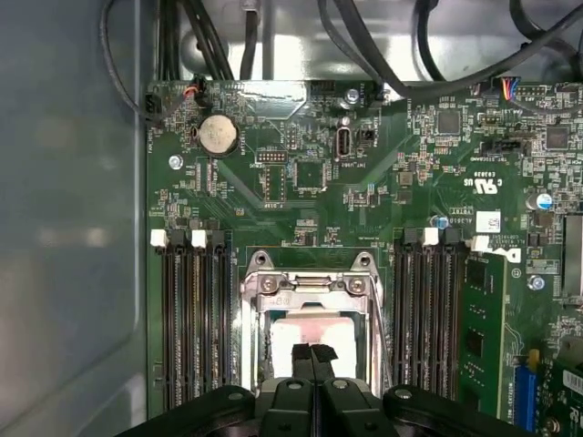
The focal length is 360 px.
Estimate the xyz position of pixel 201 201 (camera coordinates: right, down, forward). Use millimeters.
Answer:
(-47, -11, 195)

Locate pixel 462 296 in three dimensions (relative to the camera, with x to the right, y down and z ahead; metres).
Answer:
(0.089, 0.038, 0.186)

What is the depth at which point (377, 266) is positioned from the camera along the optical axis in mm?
194

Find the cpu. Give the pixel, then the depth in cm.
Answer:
[305,330], 18.7 cm

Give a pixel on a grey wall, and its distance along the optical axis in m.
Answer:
(73, 228), 0.137 m

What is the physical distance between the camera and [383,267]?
0.194 m

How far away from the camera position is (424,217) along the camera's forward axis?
193 mm

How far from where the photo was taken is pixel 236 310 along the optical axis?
0.195 metres

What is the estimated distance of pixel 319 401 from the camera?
0.114 m

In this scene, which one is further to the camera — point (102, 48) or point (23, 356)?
point (102, 48)

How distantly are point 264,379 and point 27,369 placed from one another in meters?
0.111

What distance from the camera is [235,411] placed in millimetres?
100

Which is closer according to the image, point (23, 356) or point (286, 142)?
point (23, 356)

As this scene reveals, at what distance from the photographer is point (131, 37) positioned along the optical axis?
18.0 cm

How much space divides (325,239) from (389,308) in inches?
1.97

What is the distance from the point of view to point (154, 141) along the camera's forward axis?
0.640 feet

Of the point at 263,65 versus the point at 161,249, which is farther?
the point at 263,65

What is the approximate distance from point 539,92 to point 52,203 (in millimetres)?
234

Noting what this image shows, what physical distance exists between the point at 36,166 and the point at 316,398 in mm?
118

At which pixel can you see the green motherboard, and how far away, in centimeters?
(301, 173), 19.4 centimeters
